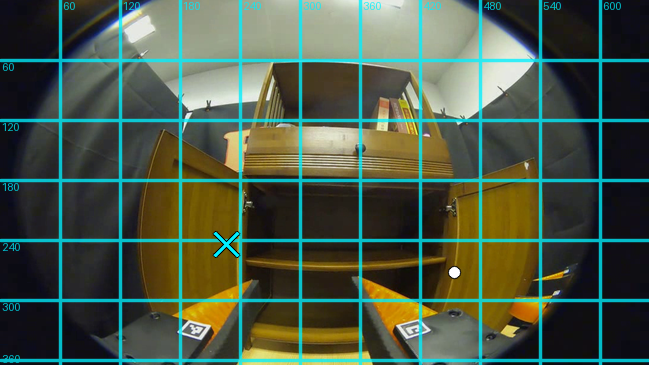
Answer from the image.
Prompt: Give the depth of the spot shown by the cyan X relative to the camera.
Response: Approximately 32.1cm

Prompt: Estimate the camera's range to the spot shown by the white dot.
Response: Approximately 35.3cm

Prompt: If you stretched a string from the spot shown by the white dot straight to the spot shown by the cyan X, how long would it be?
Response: Approximately 54.1cm

